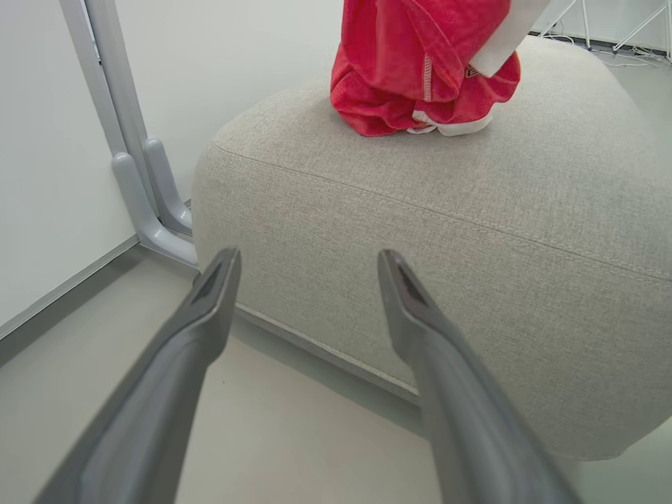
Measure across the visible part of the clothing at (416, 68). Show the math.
Real size ≈ 18.0 cm
Opposite edges: (332, 68), (519, 68)
Size in pixels = 519 - 332 = 187 px
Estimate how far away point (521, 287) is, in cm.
27.3
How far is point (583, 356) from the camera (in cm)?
27.0
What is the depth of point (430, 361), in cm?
7.2
